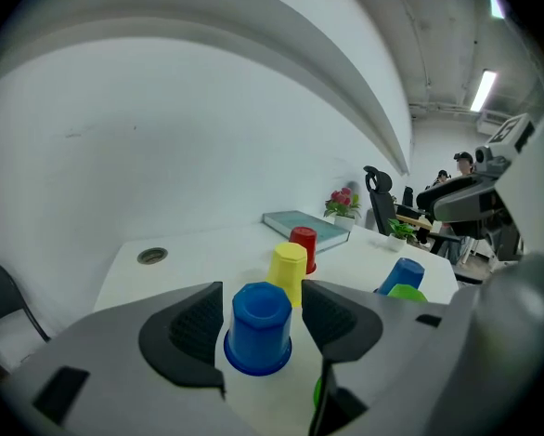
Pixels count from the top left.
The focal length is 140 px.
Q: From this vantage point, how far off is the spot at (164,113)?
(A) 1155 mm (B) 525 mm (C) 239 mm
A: (C)
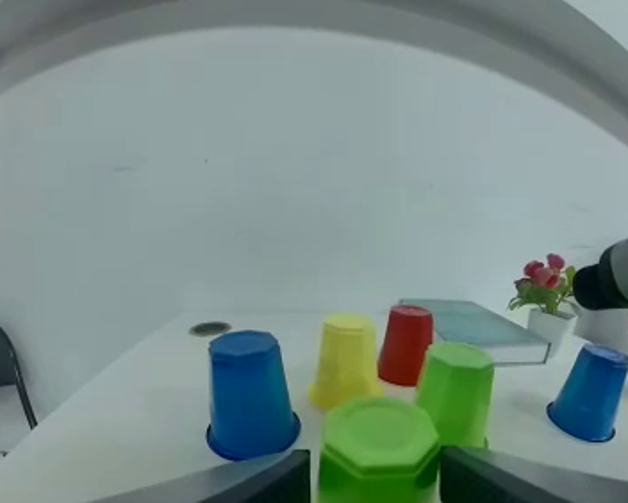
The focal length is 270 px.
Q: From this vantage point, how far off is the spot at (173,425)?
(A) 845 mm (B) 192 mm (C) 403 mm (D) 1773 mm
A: (B)
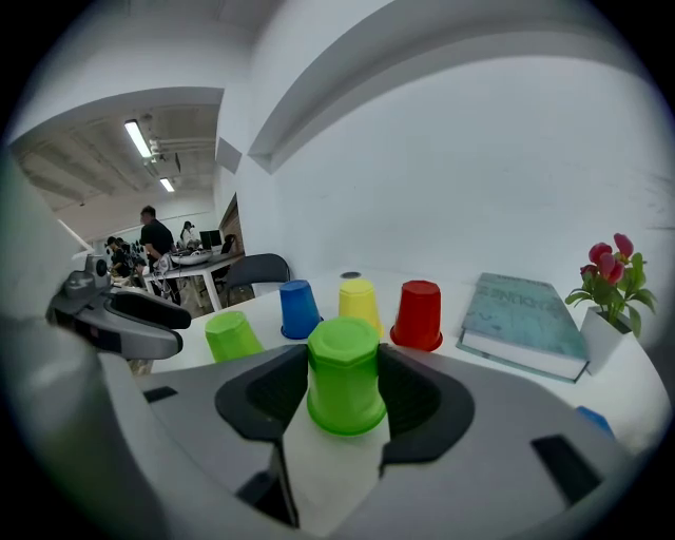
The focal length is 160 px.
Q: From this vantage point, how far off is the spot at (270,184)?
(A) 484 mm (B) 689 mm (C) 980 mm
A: (C)
